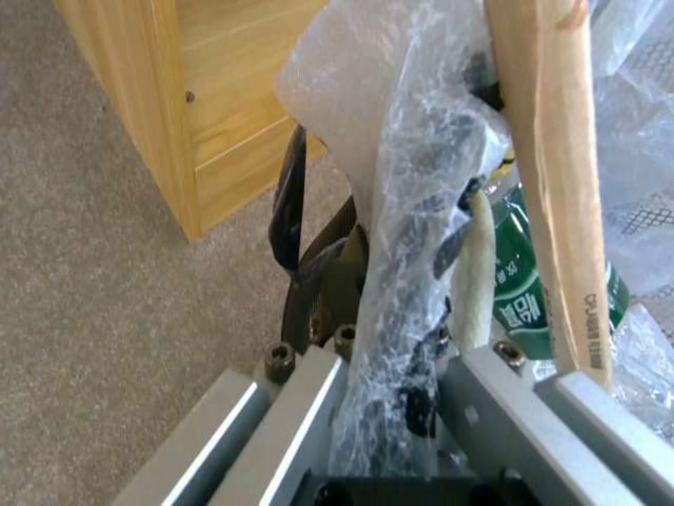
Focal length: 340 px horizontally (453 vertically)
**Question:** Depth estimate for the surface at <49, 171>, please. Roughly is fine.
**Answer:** 377 mm.

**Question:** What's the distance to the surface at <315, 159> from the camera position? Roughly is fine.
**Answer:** 480 mm.

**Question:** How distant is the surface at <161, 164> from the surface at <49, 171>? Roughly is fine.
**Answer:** 139 mm.

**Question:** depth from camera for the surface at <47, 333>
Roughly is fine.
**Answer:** 315 mm.

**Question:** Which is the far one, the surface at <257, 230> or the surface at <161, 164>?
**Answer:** The surface at <257, 230>.

